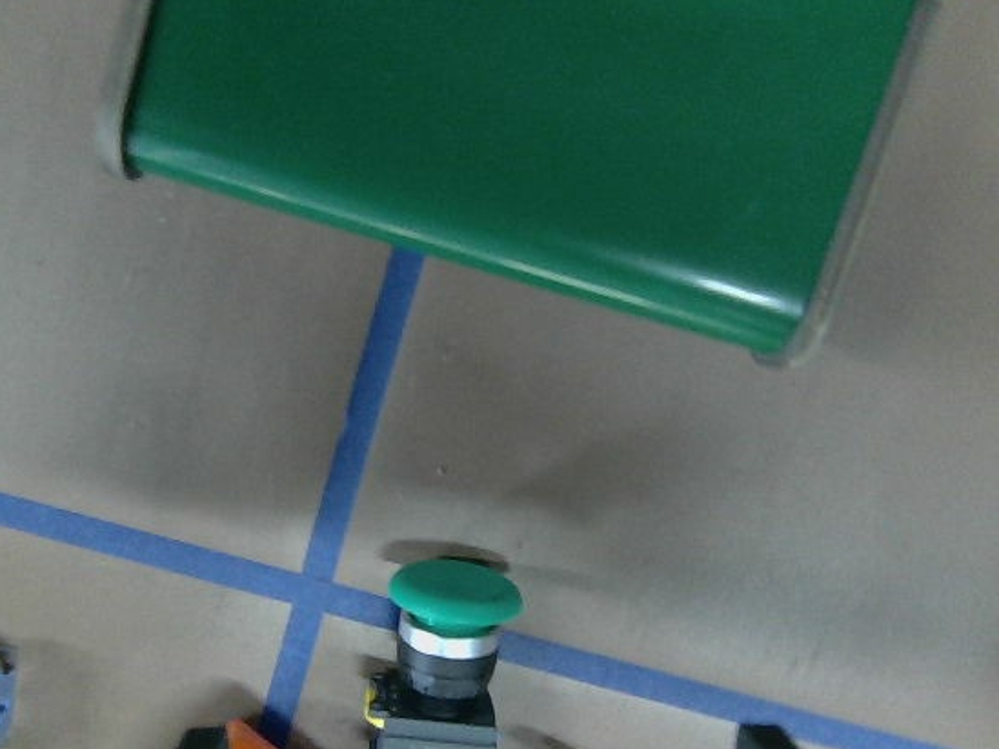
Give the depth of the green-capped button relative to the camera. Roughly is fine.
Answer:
roughly 0.23 metres
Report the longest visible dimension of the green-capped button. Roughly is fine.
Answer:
roughly 0.04 metres
